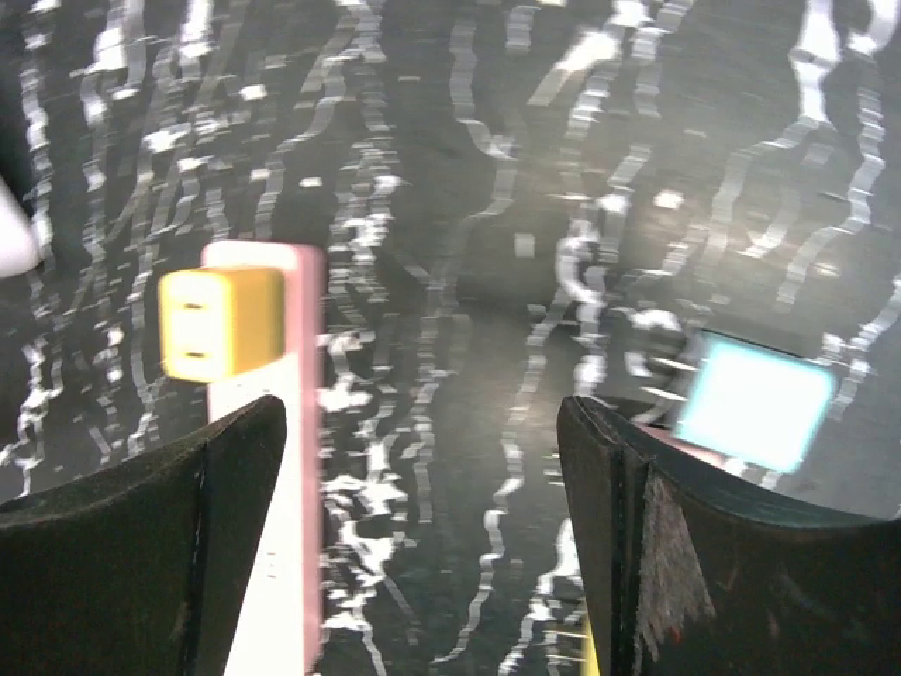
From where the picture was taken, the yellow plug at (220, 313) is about 19.7 cm away.
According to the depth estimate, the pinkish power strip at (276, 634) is 27.8 cm from the camera.
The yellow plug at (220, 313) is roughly 4.7 cm across.
